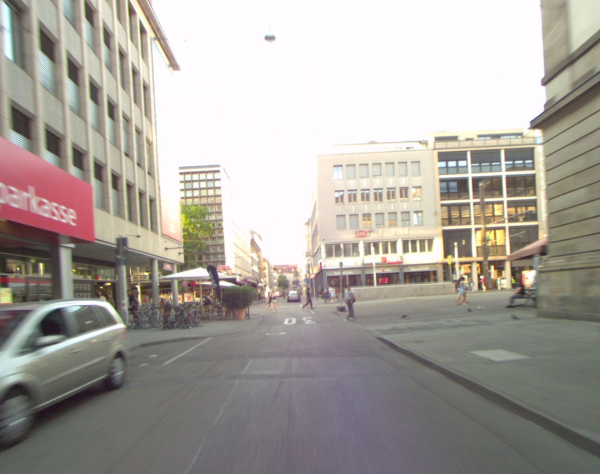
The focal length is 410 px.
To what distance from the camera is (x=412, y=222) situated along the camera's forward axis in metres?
53.9

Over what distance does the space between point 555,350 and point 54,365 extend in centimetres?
905

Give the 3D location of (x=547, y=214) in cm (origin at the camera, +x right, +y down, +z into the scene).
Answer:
(797, -68, 1358)

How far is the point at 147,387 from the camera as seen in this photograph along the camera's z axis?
748 centimetres

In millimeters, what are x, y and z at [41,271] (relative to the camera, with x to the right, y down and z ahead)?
(-12555, 1739, 19879)

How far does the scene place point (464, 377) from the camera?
6.77m

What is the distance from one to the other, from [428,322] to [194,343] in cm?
924

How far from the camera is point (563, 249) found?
42.1ft

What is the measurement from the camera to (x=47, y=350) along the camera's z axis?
5022 mm

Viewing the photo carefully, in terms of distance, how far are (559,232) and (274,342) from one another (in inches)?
377

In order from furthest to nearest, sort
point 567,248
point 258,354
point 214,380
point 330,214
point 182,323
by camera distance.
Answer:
point 330,214 → point 182,323 → point 567,248 → point 258,354 → point 214,380

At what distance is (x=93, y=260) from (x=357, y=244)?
1584 inches

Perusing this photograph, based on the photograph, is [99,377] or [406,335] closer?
[99,377]

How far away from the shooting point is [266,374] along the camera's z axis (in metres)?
7.99

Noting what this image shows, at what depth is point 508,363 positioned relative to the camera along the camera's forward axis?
758cm

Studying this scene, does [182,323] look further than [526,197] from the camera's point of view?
No

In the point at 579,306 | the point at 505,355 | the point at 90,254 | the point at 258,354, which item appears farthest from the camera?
the point at 90,254

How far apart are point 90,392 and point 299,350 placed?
5848mm

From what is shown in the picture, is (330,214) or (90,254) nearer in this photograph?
(90,254)

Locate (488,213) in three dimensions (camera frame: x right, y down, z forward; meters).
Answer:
(26.37, -3.07, 59.07)

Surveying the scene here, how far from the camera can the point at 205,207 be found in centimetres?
5875

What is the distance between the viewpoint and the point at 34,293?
19738 mm

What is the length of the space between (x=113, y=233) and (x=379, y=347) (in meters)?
13.2
